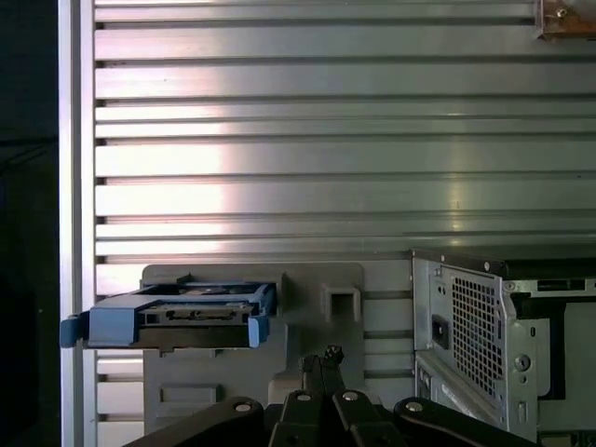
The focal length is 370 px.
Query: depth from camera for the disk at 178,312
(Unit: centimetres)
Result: 21.6 cm.
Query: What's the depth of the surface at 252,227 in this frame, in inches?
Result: 14.6 in.
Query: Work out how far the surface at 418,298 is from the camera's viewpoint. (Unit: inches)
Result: 14.1 in.
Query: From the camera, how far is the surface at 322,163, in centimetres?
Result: 37.1 cm.
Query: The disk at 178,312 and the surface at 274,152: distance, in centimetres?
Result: 20.5 cm.
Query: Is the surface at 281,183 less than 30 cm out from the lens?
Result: No.
